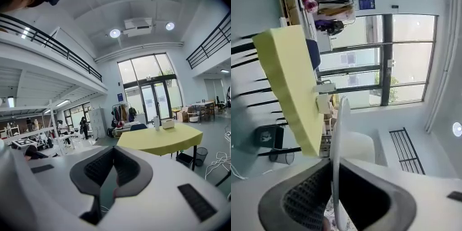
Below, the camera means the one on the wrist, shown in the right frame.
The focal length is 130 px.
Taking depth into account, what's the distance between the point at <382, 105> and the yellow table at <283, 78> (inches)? 204.3 in
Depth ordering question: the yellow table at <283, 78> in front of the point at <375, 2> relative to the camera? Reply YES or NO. YES
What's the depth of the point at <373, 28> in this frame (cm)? 340.6 cm
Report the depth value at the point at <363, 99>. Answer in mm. 5272 mm
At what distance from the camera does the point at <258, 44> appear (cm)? 52.1 cm
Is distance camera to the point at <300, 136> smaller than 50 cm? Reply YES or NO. NO
